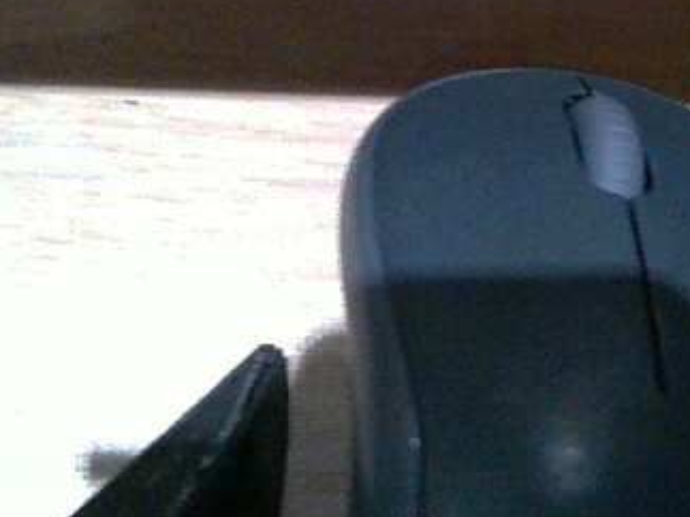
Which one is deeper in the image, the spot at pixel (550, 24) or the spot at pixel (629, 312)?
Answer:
spot at pixel (550, 24)
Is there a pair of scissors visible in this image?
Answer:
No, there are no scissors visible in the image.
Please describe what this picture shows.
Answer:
The picture shows a close view of a dark computer mouse with a grey scroll wheel on a brightly lit, light wood-grain surface, with a dark brown band behind it and a black gripper finger at the lower edge.
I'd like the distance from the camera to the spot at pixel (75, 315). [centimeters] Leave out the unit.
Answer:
11
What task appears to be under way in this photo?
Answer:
Possibly reaching for a computer mouse
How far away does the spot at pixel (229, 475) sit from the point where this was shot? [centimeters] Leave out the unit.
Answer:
9
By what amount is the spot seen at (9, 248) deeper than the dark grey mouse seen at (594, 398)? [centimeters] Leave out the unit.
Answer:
4
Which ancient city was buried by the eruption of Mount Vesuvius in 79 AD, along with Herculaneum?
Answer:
Pompeii
